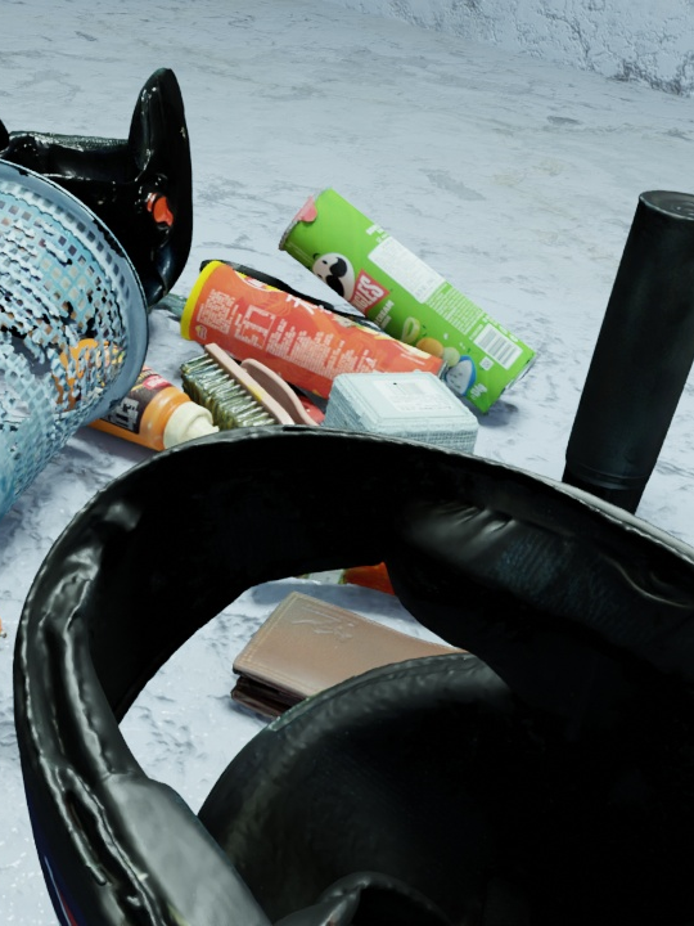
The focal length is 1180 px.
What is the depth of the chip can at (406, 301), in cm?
101.6
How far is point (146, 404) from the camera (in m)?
0.855
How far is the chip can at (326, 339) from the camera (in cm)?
97.6
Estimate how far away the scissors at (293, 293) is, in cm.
109.7
